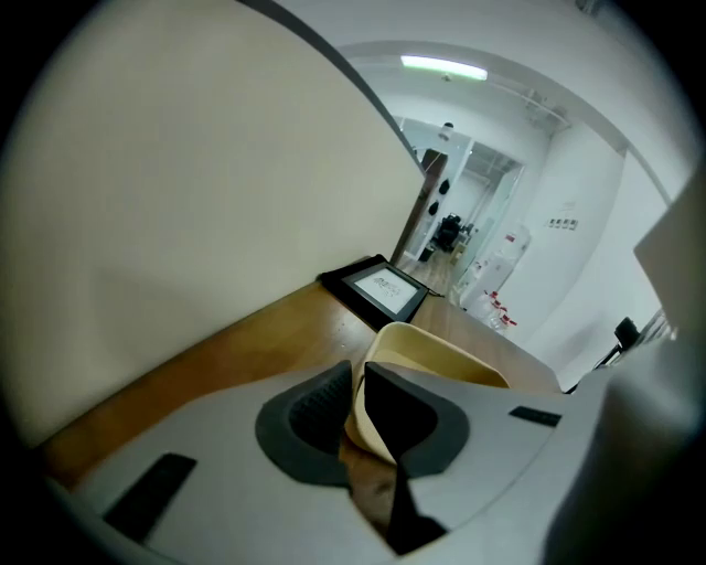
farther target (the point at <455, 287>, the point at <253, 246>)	The point at <455, 287>
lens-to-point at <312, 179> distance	14 cm
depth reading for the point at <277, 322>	16 cm
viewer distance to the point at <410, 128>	221 cm
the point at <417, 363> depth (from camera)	16 cm
